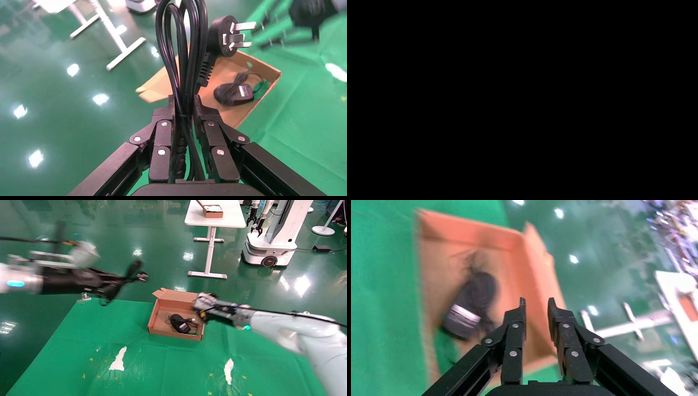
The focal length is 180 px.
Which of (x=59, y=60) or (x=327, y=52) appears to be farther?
(x=59, y=60)

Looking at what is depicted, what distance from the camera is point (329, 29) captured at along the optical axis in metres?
0.517

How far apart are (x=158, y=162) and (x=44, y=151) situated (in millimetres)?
605

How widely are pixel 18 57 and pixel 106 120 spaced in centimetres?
63.0

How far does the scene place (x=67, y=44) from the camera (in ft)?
2.538

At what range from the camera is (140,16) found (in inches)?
29.77

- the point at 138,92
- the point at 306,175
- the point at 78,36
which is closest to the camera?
the point at 306,175

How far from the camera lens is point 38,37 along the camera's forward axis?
2.818 feet

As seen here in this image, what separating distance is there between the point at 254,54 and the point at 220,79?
14.1cm

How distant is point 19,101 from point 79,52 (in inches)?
11.39

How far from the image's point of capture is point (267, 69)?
0.453m

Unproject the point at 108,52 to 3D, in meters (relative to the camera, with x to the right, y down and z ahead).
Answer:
(-0.255, -0.187, 0.689)

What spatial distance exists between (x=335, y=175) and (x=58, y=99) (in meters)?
0.800

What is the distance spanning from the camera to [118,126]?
20.54 inches

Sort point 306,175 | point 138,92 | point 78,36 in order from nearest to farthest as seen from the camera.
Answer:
point 306,175
point 138,92
point 78,36

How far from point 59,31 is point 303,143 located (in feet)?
3.410

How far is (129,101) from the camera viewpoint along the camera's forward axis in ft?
1.823

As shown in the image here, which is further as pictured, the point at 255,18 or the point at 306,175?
the point at 255,18

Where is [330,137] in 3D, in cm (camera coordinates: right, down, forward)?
(34.8, 8.2, 39.2)

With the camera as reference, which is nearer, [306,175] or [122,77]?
[306,175]

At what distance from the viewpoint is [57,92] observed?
646 millimetres

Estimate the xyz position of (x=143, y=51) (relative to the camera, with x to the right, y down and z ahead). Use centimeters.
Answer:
(-11.1, -18.1, 65.0)

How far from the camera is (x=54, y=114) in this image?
599 mm
